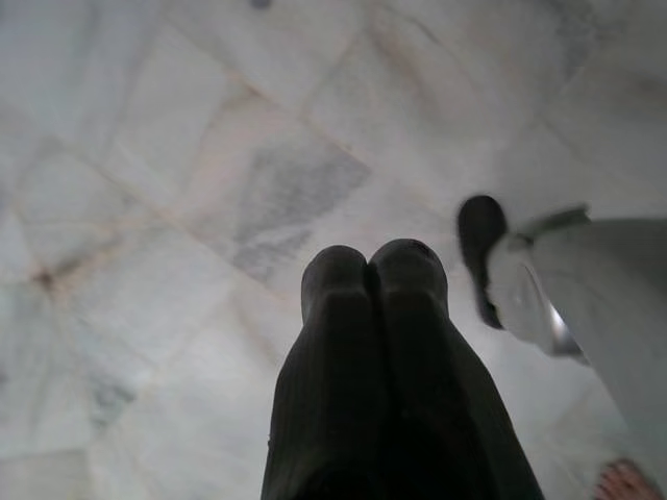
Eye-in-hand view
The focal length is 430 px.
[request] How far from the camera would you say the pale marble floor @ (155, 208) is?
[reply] 66.9 centimetres
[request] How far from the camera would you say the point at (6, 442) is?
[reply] 79.3 centimetres
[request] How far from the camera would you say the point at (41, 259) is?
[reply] 71.4 centimetres
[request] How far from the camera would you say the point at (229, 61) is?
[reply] 62.4 centimetres
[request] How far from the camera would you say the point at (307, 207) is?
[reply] 63.6 centimetres
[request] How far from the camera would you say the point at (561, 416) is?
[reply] 62.0 centimetres
